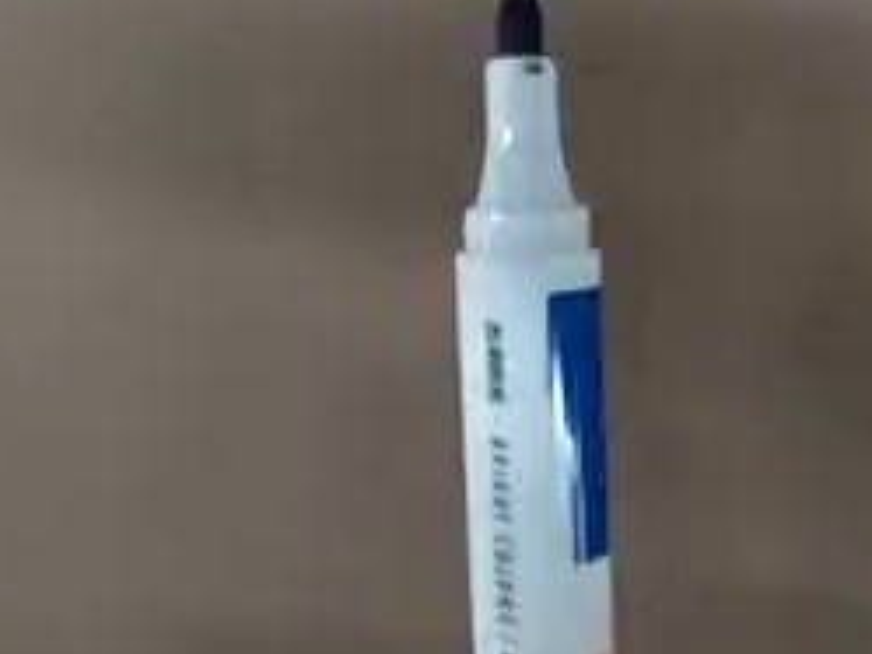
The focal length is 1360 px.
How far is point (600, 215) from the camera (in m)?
0.179
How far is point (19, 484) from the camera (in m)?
0.204
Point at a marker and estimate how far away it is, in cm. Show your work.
Position in the image: (530, 271)
Opposite edges: (470, 595), (610, 589)
Size in pixels = √((610 - 470)² + (595 - 589)²) = 140 px
Physical size ≈ 1.4 cm
Depth = focal length · physical size / size in pixels = 1360 · 1.4 / 140 = 13.6 cm
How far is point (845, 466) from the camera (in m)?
0.180
